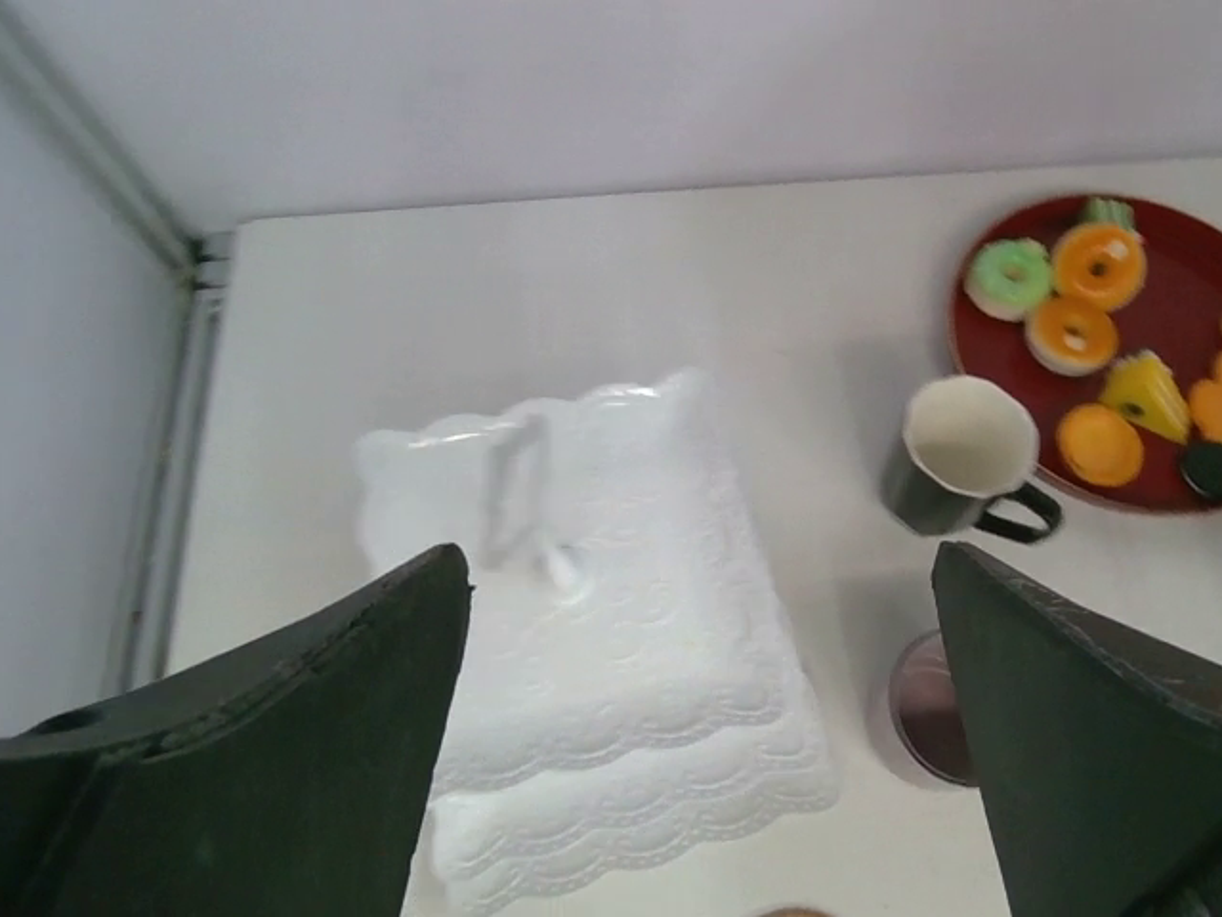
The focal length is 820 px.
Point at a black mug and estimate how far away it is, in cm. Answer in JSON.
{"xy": [961, 463], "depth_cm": 55.1}
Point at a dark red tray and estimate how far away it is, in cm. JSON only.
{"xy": [1209, 276], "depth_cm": 70.8}
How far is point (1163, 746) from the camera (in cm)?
7.4
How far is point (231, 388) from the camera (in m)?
0.636
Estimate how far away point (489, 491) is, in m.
0.332
